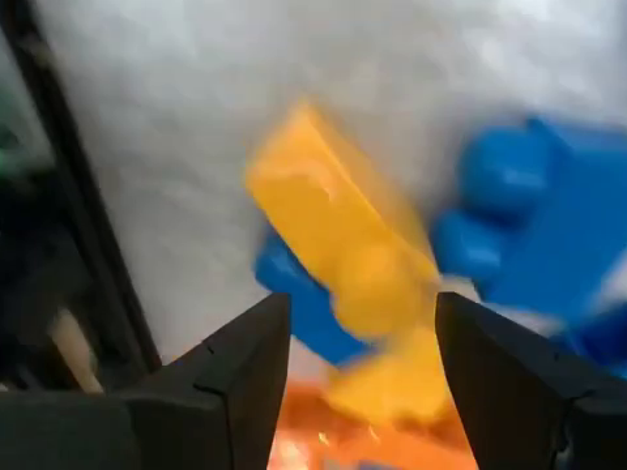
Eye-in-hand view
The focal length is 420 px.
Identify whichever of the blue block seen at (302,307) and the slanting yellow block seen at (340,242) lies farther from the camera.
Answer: The blue block.
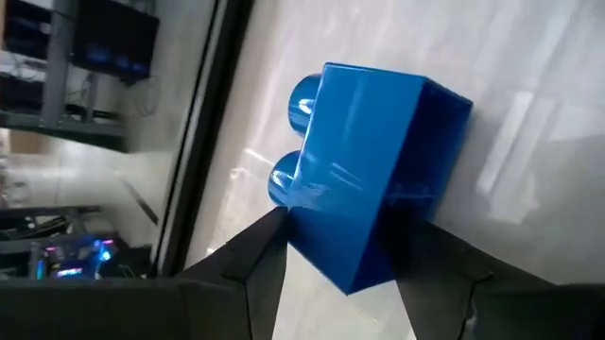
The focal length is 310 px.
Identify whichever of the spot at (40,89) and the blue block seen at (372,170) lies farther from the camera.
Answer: The spot at (40,89).
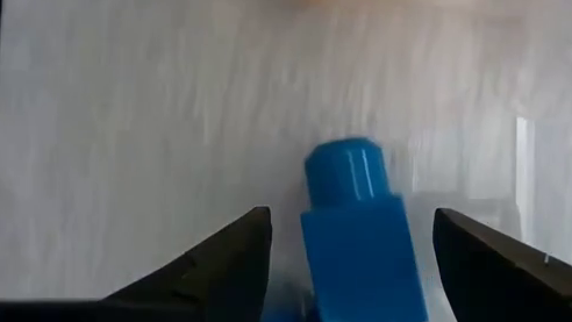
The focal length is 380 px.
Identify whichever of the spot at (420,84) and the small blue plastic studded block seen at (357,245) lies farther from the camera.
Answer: The spot at (420,84).
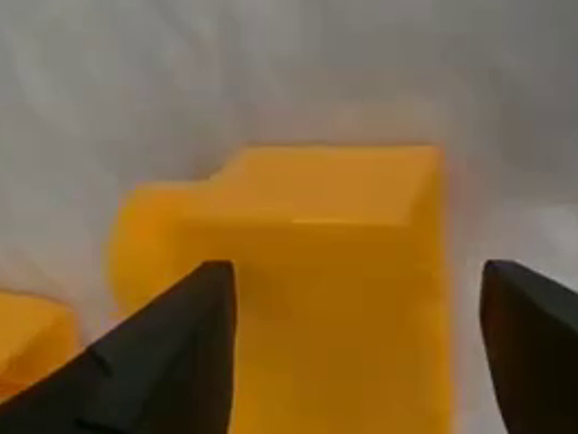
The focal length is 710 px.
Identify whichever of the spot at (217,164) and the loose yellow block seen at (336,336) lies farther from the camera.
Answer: The spot at (217,164).
